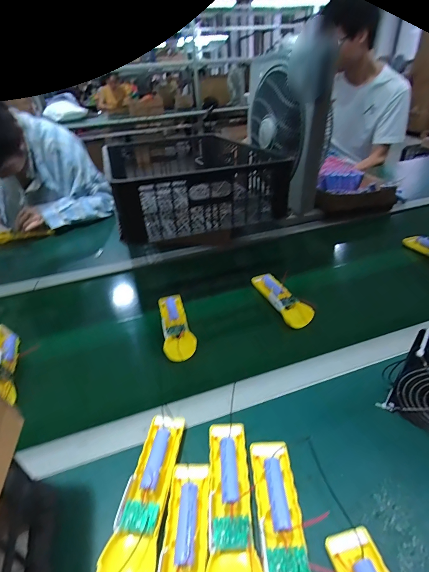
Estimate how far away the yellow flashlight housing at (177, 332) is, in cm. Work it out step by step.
Edge pixels: (174, 294), (181, 362)
Actual span ≈ 12.4 cm
Span in pixels = √((181 − 174)² + (362 − 294)²) = 68 px
Focal length ≈ 300 px
Depth = focal length × actual span ÷ span in pixels = 300 × 12.4 ÷ 68 = 54.7 cm
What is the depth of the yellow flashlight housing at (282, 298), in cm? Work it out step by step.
Edge pixels: (252, 278), (309, 323)
Actual span ≈ 14.5 cm
Span in pixels = √((309 − 252)² + (323 − 278)²) = 73 px
Depth = focal length × actual span ÷ span in pixels = 300 × 14.5 ÷ 73 = 59.6 cm
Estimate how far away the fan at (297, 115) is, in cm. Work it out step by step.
Edge pixels: (315, 16), (297, 215)
Actual span ≈ 57.7 cm
Span in pixels = √((315 − 297)² + (215 − 16)²) = 200 px
Depth = focal length × actual span ÷ span in pixels = 300 × 57.7 ÷ 200 = 86.5 cm
